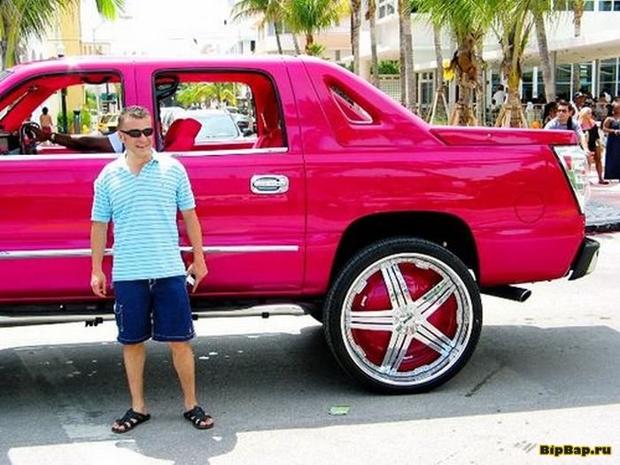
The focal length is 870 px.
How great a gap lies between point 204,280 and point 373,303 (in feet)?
3.30

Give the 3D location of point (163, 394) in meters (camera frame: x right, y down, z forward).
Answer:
(-0.88, 0.97, 5.24)

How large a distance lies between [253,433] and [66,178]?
1712 millimetres

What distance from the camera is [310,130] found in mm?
4996

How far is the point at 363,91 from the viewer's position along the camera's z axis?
5160 mm

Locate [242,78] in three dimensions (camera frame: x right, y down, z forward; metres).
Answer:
(-0.42, -0.95, 5.36)

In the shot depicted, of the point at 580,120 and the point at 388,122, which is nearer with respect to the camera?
the point at 388,122

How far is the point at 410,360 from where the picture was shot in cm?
521

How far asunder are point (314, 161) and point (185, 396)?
1.49 meters

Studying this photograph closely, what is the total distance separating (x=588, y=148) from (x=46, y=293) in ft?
46.1

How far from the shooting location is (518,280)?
17.3 ft

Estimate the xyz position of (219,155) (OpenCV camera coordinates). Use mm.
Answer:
(-511, -434, 4906)

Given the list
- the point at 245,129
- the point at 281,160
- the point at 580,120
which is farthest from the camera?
the point at 580,120

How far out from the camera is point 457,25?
1503cm

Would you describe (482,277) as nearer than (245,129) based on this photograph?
Yes

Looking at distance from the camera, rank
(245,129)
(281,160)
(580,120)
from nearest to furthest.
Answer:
(281,160)
(245,129)
(580,120)

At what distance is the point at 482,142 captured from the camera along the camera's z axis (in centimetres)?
513

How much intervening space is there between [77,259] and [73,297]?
0.24 meters

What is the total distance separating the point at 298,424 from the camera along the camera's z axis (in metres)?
4.74

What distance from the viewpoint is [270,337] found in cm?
657

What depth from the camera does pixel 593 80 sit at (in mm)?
33531

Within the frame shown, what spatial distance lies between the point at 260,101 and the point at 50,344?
2.39 metres

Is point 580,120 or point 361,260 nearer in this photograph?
point 361,260
